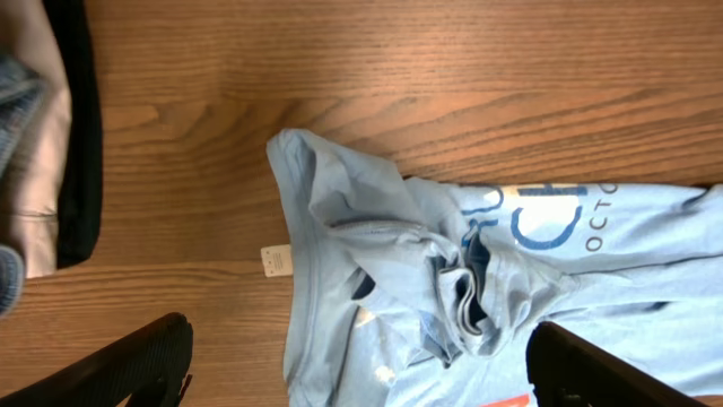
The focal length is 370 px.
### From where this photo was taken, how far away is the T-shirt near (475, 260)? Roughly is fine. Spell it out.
two hundred ninety millimetres

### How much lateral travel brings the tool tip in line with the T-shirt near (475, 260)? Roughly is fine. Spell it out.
right: eighty-nine millimetres

